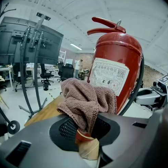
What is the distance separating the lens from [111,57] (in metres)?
0.079

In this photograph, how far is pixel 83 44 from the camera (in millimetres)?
3450

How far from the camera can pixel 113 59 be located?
0.079 metres

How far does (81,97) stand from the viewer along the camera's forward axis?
0.094m

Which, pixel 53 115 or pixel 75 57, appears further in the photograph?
pixel 75 57

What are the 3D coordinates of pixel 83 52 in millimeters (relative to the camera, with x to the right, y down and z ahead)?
(-57, -2871, 4211)

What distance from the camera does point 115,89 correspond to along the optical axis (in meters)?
0.084

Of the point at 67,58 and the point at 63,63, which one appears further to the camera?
the point at 67,58

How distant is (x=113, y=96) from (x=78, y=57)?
16.949 ft

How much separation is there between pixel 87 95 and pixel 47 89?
6.873 feet

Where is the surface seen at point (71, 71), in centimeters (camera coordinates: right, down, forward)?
(-46.0, -46.1, 187.0)

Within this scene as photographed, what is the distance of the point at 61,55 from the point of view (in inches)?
125.30

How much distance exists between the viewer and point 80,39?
8.885 feet

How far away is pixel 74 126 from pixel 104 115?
0.063 meters

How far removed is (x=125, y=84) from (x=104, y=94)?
0.044 m

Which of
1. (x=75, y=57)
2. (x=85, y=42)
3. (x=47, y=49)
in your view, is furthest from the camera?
(x=75, y=57)

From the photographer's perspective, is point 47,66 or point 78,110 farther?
point 47,66

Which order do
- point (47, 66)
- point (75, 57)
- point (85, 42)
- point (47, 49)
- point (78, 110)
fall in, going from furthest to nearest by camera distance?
point (75, 57), point (85, 42), point (47, 66), point (47, 49), point (78, 110)

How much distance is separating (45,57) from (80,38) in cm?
307.7

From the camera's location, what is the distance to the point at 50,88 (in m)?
1.868

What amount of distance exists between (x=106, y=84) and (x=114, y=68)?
0.102 ft

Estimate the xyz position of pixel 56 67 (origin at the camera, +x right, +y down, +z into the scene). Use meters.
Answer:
(-1.807, -1.034, 3.006)

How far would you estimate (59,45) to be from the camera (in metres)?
0.850
